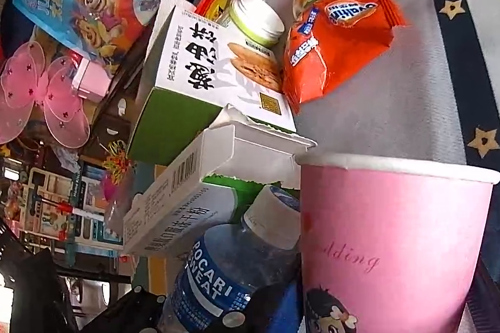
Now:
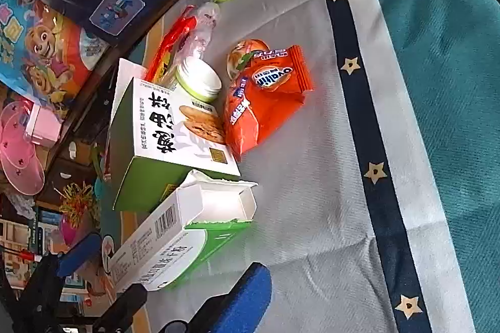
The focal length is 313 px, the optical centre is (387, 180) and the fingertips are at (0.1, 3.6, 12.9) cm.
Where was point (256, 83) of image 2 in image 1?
[330, 16]
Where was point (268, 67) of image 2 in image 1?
[345, 1]
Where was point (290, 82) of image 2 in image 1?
[374, 17]
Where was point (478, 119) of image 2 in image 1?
out of view
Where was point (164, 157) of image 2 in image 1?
[195, 93]
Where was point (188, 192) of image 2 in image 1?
[217, 135]
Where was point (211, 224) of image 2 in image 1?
[243, 183]
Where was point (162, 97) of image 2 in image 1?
[207, 30]
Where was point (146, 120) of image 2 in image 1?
[180, 50]
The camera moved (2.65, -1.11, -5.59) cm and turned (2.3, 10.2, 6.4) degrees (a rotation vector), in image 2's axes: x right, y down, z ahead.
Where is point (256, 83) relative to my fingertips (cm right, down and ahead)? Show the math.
Same point in image 1: (330, 16)
Lens distortion: too large to triangulate
Estimated depth ≈ 21.7 cm
Right of the camera ≈ -10.0 cm
Down from the camera ≈ -7.4 cm
Offset = (right, down, depth) − fingertips = (-10.0, -7.4, 21.7) − (0.1, 3.6, 12.9) = (-10.1, -11.0, 8.8) cm
Between the fingers? no
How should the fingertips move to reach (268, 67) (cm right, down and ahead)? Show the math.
Same point in image 1: (345, 1)
Lens distortion: too large to triangulate
Estimated depth ≈ 22.4 cm
Right of the camera ≈ -9.5 cm
Down from the camera ≈ -8.9 cm
Offset = (right, down, depth) − fingertips = (-9.5, -8.9, 22.4) − (0.1, 3.6, 12.9) = (-9.6, -12.5, 9.5) cm
Between the fingers? no
